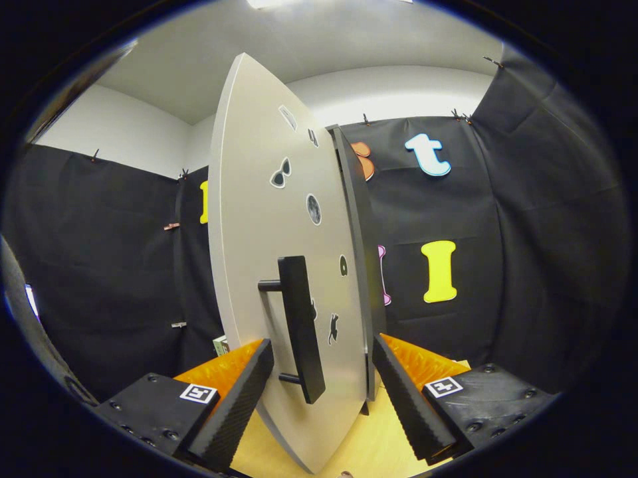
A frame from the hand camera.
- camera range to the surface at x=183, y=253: 1.22m
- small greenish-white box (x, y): x=220, y=345
